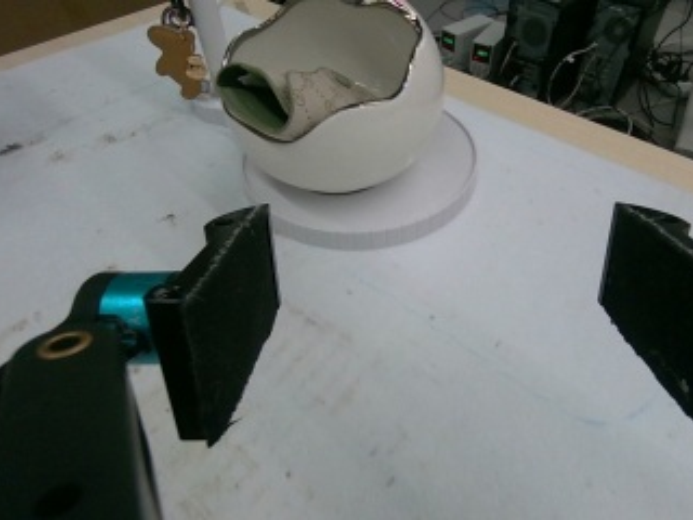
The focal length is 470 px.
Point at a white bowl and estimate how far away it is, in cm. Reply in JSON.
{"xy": [343, 50], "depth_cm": 31.9}
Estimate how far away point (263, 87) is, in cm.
29.7
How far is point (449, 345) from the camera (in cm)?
24.7
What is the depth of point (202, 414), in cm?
7.6
